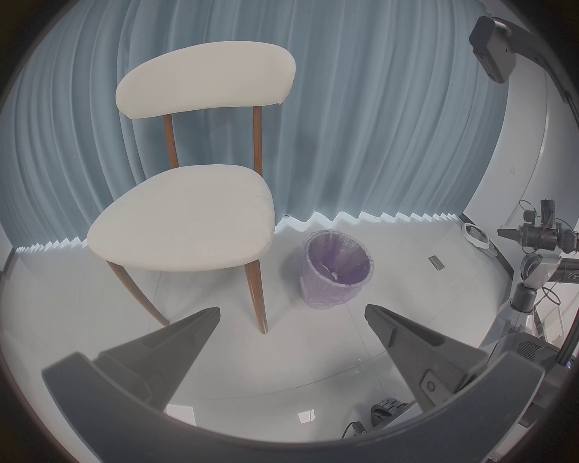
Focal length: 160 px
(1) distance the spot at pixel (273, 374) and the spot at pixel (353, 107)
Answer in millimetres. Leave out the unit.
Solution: 1164
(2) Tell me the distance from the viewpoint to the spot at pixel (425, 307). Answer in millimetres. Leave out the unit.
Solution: 583
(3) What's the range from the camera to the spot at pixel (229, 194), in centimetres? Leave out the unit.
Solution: 31.2
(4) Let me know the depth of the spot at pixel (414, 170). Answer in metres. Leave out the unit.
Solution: 0.846
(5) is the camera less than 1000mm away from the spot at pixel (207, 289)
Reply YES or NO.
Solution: YES.
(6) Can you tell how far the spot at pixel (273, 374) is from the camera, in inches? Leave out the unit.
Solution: 16.5
